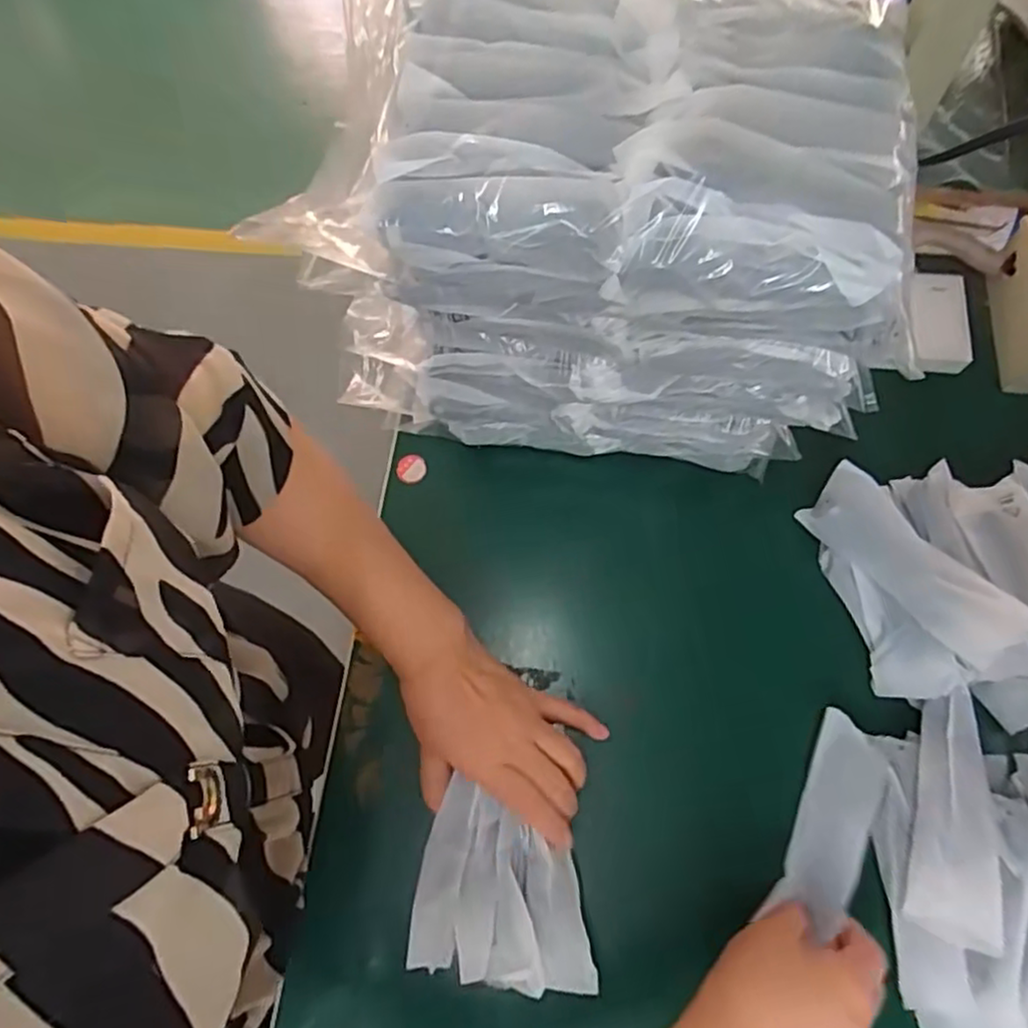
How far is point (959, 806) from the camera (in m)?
0.409
